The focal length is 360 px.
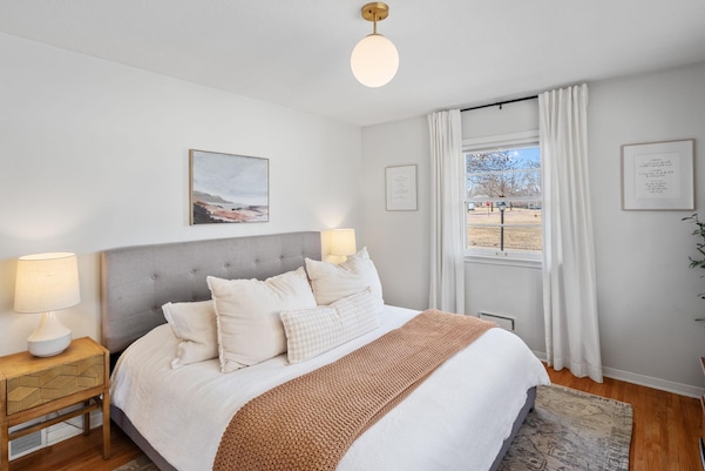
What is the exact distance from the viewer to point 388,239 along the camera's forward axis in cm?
420

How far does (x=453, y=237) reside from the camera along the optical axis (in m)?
3.64

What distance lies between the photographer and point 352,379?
67.5 inches

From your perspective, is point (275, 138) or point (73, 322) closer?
point (73, 322)

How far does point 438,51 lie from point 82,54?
87.1 inches

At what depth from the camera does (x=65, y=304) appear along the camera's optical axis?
6.27 ft

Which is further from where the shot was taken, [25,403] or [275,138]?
[275,138]

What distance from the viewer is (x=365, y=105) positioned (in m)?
3.44

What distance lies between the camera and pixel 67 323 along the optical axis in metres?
2.17

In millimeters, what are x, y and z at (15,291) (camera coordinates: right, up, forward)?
(-1782, -298, 1865)

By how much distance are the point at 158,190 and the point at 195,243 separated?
451mm

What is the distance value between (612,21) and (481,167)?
1.73 m

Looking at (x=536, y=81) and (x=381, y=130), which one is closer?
(x=536, y=81)

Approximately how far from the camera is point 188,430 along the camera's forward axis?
1.60m

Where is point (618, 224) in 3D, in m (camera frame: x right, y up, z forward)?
(2.12, 0.08, 2.89)

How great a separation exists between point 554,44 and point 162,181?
2.75 m

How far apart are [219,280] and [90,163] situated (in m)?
1.13

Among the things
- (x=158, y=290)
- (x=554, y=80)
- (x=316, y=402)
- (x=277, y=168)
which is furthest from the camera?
(x=277, y=168)

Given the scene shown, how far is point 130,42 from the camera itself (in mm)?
2093

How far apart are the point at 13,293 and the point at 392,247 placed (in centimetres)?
323

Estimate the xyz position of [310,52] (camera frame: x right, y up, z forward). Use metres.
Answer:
(-0.27, 1.15, 2.27)

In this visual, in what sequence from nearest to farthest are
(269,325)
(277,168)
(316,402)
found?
(316,402), (269,325), (277,168)

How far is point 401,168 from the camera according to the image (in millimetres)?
4039
